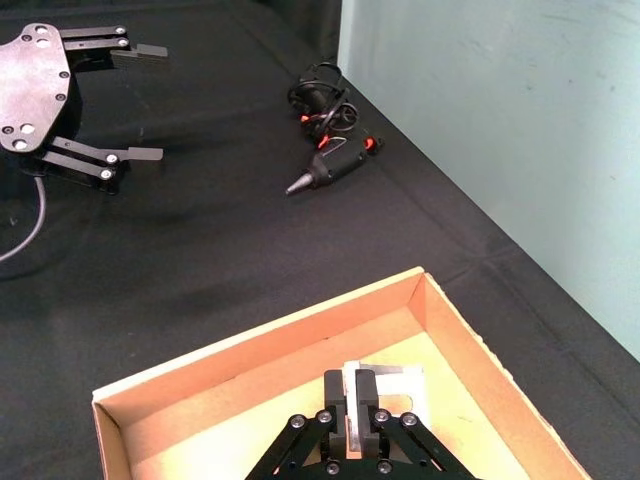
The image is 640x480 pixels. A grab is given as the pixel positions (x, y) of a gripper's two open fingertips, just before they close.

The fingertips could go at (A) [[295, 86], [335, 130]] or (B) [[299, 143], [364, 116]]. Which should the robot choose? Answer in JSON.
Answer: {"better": "B", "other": "finger_hits_object"}

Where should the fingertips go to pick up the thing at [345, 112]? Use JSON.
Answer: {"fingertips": [[288, 122], [372, 130]]}

